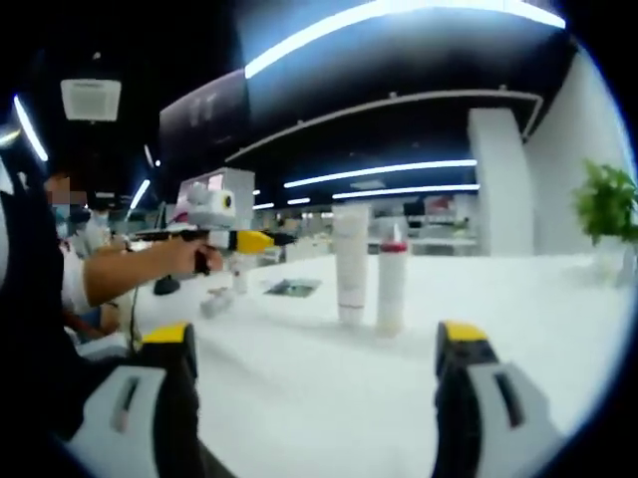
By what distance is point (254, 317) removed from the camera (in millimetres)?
342

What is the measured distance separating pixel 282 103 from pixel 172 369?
10.748ft

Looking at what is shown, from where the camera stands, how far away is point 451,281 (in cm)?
49.9

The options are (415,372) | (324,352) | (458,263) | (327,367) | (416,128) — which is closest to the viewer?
(415,372)

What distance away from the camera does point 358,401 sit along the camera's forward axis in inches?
5.47

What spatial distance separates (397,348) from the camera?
0.225 m

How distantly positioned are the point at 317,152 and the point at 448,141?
2.837m

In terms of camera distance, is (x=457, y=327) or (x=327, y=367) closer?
(x=457, y=327)

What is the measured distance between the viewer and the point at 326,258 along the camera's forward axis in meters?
1.103

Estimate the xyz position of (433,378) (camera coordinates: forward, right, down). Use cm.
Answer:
(14.9, 11.8, 14.6)

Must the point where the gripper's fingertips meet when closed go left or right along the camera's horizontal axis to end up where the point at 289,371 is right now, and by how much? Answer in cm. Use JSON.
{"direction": "left", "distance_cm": 4.1}

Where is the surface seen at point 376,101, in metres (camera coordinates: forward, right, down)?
(2.411, 0.838, -1.889)

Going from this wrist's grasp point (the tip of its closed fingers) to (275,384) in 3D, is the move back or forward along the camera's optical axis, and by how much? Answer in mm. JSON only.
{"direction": "forward", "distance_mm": 39}

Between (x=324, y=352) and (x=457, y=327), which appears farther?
(x=324, y=352)

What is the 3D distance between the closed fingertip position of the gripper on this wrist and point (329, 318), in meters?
0.231

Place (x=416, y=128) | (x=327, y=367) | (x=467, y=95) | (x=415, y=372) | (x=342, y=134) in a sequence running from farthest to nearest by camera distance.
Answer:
(x=342, y=134) → (x=416, y=128) → (x=467, y=95) → (x=327, y=367) → (x=415, y=372)

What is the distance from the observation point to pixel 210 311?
0.320 meters

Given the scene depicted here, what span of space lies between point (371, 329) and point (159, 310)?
40.4 cm

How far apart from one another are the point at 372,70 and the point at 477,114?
153.3 cm

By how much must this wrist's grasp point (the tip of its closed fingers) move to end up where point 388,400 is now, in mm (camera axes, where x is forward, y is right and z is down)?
(7, 53, 93)

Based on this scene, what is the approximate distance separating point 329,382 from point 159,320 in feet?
1.024

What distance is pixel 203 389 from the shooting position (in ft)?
0.459

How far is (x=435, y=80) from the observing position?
1759 mm

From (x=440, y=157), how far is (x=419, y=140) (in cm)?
91.6

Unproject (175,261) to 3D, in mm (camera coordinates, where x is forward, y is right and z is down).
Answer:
(278, -225, 42)

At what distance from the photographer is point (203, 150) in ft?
2.519

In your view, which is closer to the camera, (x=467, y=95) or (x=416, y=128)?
(x=467, y=95)
